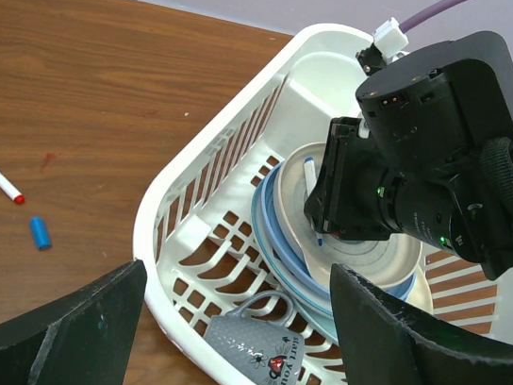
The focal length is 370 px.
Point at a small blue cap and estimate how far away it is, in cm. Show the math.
Pixel: (40, 232)
Opposite edges: (35, 217), (45, 249)
Apparent size = √((45 − 35)² + (249 − 217)²) = 34 px
Physical size ≈ 3.4 cm
Depth = focal length × physical size ÷ apparent size = 370 × 3.4 ÷ 34 = 37.0 cm
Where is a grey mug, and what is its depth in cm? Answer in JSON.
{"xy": [262, 349], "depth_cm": 31.7}
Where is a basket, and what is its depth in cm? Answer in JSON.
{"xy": [195, 245], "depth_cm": 35.9}
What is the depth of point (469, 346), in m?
0.07
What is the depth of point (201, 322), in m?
0.38
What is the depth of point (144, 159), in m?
0.44
